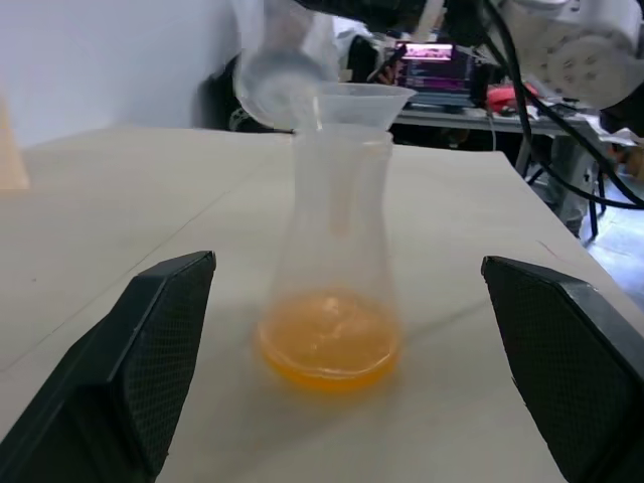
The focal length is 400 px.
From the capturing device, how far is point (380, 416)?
21.0 centimetres

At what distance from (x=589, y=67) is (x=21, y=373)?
400 millimetres

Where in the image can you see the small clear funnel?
(352, 99)

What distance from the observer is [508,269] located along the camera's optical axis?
9.1cm

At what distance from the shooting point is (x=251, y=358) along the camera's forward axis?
0.239 metres

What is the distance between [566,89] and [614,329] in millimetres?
282

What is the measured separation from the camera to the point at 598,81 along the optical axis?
0.265 meters

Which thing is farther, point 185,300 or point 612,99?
point 612,99

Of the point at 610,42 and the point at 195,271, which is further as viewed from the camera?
the point at 610,42

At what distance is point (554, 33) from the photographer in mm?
254

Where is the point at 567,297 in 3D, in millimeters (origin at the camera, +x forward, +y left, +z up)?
(71, -44, -10)

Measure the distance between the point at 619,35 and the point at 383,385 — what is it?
260 mm

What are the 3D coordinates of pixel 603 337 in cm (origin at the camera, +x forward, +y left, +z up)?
(6.1, -4.4, -1.5)

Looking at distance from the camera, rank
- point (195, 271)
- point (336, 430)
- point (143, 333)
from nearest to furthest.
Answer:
1. point (143, 333)
2. point (195, 271)
3. point (336, 430)

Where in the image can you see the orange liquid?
[330, 346]

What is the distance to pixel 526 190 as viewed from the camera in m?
0.584

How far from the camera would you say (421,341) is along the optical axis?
0.867 feet

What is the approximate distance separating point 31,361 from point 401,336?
22.8 centimetres

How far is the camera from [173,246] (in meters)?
0.372
